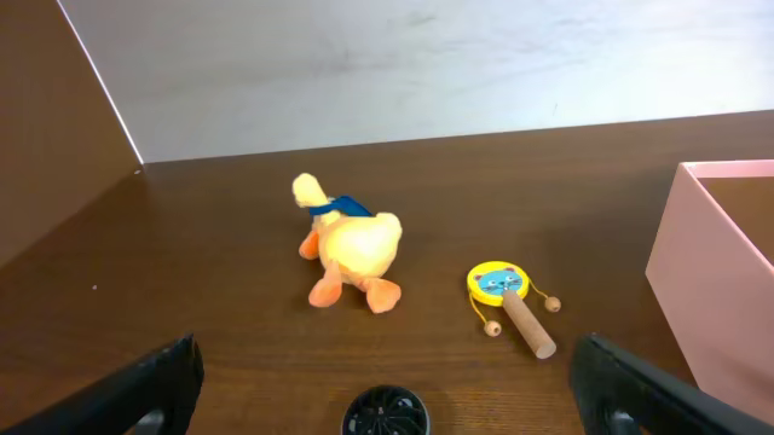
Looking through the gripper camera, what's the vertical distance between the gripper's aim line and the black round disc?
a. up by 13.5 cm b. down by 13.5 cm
b
